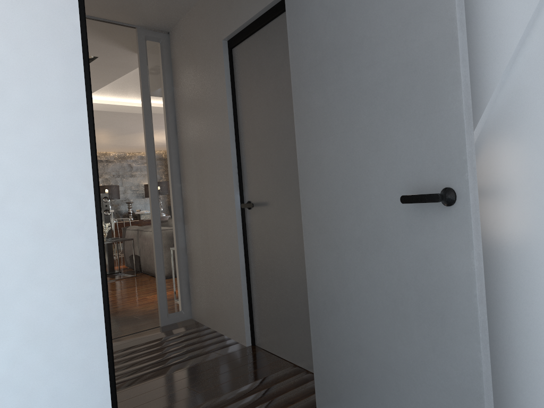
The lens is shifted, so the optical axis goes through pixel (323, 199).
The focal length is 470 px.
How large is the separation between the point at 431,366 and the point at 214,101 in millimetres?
2454

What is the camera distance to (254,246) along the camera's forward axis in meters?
3.11

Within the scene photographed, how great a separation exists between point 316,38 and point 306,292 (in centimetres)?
137

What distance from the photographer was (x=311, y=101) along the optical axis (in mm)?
2041

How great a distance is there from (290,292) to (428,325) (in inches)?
52.2

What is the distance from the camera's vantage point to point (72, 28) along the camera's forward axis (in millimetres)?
1448

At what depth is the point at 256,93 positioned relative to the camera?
2.94 m

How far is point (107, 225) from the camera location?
6931 mm

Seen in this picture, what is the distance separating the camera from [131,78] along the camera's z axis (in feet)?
19.9

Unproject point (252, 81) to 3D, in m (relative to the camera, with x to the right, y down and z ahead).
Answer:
(-0.45, -0.75, 2.98)

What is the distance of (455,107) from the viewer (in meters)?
1.42

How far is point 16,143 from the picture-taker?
4.35ft

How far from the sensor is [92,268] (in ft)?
4.78

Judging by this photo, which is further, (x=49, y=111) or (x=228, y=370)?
(x=228, y=370)

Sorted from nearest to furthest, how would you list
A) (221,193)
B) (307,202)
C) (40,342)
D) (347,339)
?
(40,342) → (347,339) → (307,202) → (221,193)

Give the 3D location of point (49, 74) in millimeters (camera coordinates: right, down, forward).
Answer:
(-817, -374, 1396)

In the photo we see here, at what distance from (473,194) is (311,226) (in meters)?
0.87

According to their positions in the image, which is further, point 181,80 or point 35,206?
point 181,80

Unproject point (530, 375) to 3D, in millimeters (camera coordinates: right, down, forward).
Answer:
(654, 557, 1474)

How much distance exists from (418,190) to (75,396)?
1.24 m

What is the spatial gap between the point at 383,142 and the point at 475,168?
380 mm

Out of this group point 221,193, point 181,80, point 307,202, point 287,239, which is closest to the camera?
point 307,202

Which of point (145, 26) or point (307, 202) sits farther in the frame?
point (145, 26)
